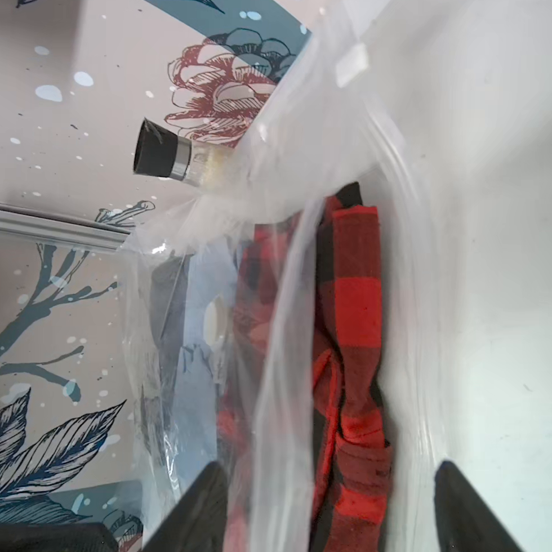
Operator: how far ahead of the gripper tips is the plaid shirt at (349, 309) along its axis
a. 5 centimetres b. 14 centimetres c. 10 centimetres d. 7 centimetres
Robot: b
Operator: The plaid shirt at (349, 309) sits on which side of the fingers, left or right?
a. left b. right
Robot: b
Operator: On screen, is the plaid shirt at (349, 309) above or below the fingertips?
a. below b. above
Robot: b
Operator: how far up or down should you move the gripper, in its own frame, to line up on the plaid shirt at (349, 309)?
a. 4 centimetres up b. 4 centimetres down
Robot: b
